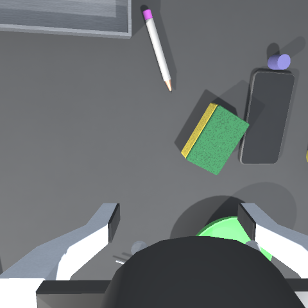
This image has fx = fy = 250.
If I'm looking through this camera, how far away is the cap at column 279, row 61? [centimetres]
It's 34.7 centimetres away.

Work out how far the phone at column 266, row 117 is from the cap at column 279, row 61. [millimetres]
Just about 83 millimetres.

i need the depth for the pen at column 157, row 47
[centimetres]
Roughly 33.1 centimetres.

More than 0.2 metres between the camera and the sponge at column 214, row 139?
Yes

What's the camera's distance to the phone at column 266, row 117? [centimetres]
Roughly 38.8 centimetres.

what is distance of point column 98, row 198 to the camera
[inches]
The depth is 15.6 inches.

